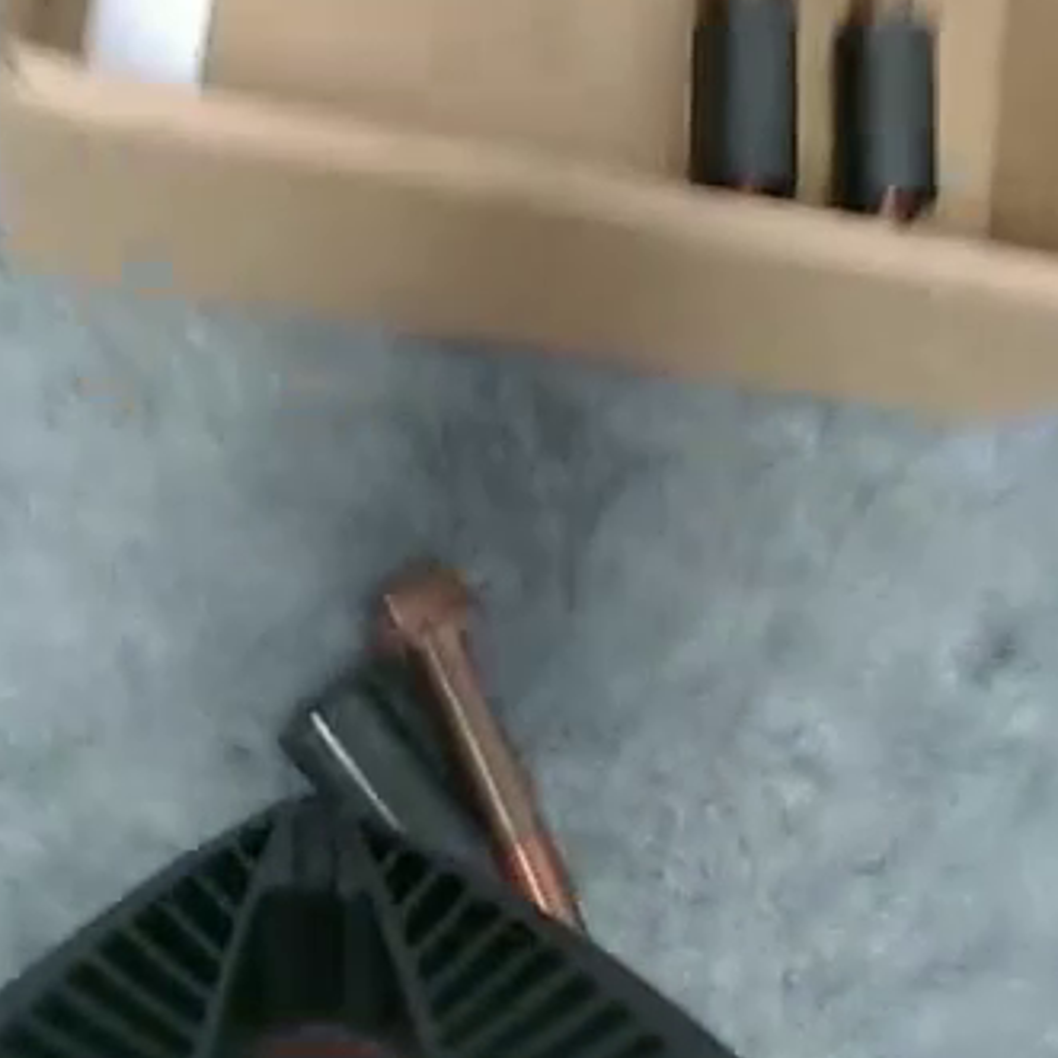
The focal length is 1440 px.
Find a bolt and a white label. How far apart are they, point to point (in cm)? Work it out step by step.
Bolt: at (468, 739), depth ≈ 23.4 cm
White label: at (148, 4), depth ≈ 23.8 cm
Offset in the image plane ≈ 13.1 cm
Depth offset = 23.8 − 23.4 = 0.4 cm
Straight-line distance = √(offset in the image plane² + depth offset²) = √(13.1² + 0.4²) = 13.1 cm
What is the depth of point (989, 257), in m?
0.200
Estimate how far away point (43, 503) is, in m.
0.229
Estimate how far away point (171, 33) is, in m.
0.238
